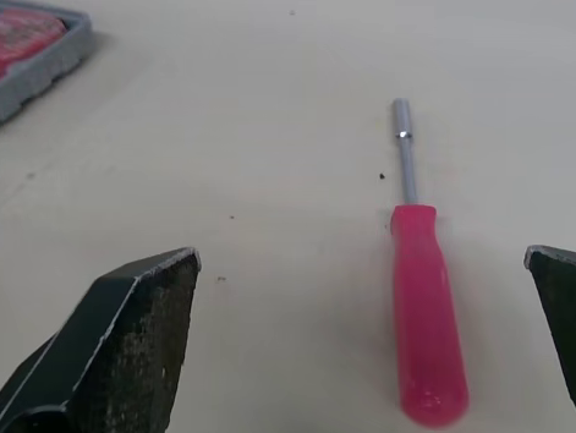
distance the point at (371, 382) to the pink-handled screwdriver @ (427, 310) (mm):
30
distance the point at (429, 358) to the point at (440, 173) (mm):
98
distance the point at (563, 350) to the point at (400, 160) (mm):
147
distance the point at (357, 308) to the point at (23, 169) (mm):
173
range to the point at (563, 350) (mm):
84
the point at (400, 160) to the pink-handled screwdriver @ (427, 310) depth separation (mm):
67
